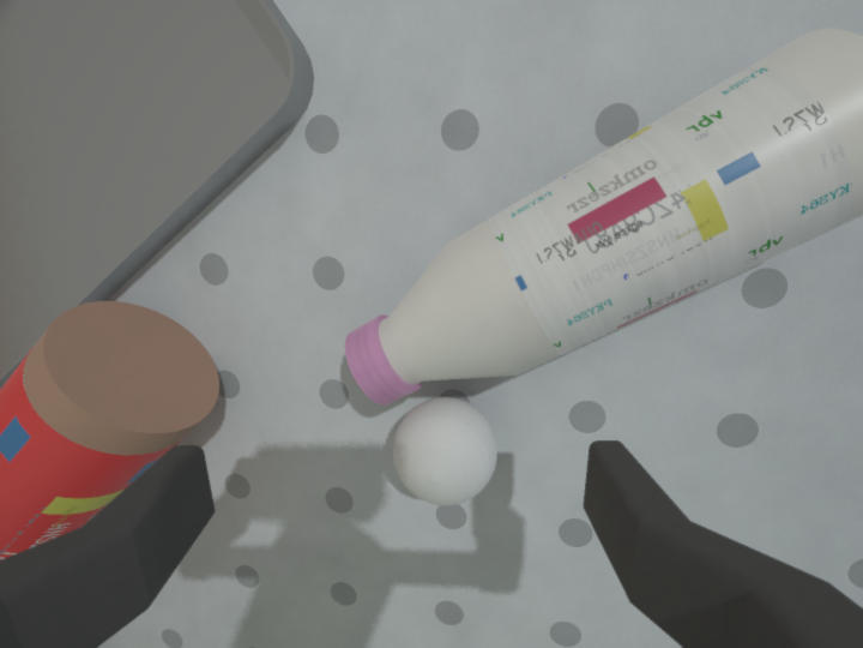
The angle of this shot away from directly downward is 17 deg.
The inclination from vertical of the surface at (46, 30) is 90 deg.
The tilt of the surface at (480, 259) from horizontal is 39 deg.
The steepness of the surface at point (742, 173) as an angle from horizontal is 9 deg.
